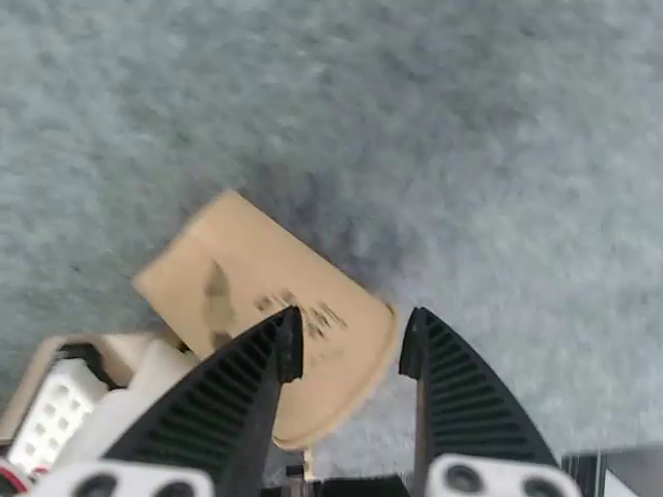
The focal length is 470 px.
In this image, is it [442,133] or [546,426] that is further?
[546,426]

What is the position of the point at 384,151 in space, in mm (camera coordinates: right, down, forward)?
(26, -43, 214)

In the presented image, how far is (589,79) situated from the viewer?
221 mm

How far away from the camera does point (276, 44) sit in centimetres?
19.6

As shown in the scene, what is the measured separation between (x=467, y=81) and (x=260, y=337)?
156 millimetres

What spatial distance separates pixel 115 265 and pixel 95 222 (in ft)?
0.07

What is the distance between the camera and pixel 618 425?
0.28 meters

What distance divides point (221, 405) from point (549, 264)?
7.94 inches

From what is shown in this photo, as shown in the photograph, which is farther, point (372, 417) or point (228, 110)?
point (372, 417)

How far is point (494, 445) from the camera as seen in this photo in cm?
8.5

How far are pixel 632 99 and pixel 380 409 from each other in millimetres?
198

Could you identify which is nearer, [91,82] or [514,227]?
[91,82]

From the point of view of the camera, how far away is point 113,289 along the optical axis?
21.4 cm

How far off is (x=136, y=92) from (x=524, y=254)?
0.641 ft

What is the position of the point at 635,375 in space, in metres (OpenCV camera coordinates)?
(0.175, 0.073, 0.268)

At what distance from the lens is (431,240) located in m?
0.23

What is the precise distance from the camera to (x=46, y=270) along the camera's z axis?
209mm

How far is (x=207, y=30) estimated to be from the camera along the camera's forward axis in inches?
7.51

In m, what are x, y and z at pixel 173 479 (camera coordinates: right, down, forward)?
(-0.024, 0.037, 0.074)

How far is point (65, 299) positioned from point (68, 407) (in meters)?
0.05

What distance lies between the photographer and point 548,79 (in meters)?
0.22
